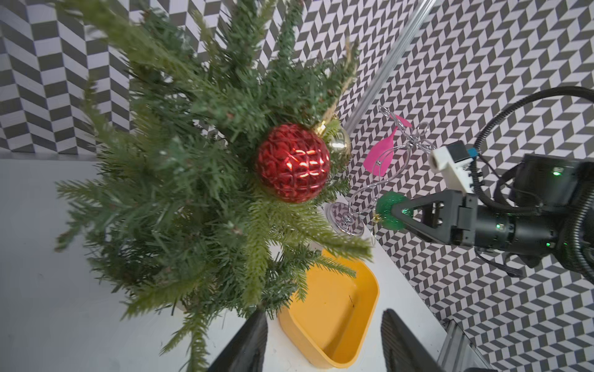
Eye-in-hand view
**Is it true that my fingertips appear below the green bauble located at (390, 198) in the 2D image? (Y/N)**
Y.

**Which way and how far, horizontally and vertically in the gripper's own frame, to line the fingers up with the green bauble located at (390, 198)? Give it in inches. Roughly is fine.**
Right by 5 in, down by 2 in.

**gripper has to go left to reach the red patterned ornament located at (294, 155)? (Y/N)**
Y.

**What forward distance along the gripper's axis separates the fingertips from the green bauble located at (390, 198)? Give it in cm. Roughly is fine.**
About 21 cm.

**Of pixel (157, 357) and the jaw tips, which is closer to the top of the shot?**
The jaw tips.

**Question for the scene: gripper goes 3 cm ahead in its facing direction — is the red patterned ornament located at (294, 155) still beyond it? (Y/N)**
Y.

